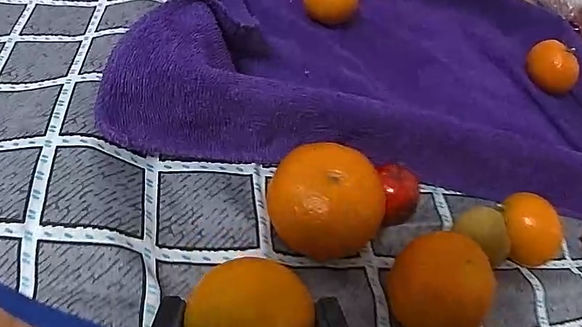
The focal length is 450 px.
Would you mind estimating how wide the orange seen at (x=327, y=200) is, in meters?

0.041 meters or so.

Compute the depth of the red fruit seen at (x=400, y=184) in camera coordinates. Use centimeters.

Its depth is about 17.0 centimeters.

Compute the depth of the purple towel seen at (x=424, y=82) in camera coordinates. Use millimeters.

The purple towel seen at (x=424, y=82) sits about 246 millimeters away.

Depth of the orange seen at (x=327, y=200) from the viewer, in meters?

That's 0.146 meters.

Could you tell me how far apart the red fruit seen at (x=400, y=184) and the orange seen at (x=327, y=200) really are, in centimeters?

Around 4.2 centimeters.

